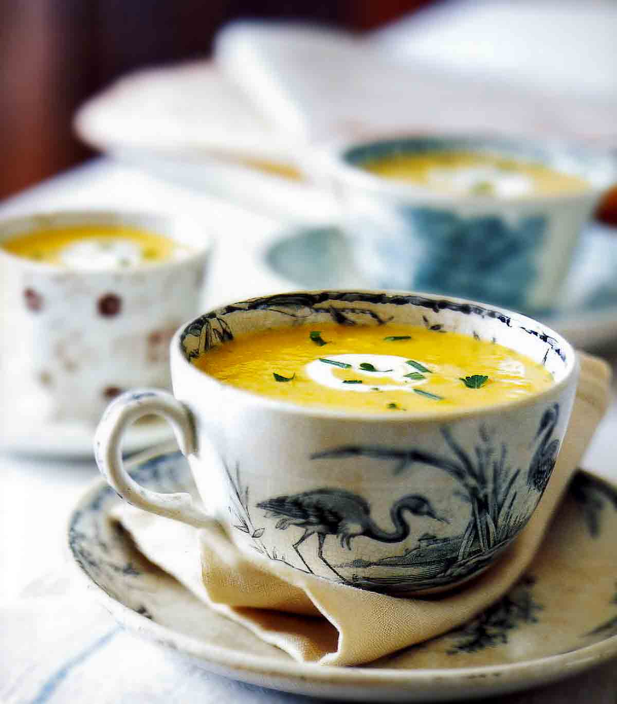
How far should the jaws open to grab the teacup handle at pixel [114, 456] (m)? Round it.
Something like 0.03 meters.
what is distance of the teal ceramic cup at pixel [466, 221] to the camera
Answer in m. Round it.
About 0.68 meters from the camera.
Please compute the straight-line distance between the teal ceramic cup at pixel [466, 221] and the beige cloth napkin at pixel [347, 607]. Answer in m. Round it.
Approximately 0.29 meters.
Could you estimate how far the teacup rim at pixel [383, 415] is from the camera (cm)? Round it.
Roughly 40 centimeters from the viewpoint.
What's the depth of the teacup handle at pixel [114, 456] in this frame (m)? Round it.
I'd estimate 0.42 meters.
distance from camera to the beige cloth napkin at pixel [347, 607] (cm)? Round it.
It's roughly 42 centimeters from the lens.
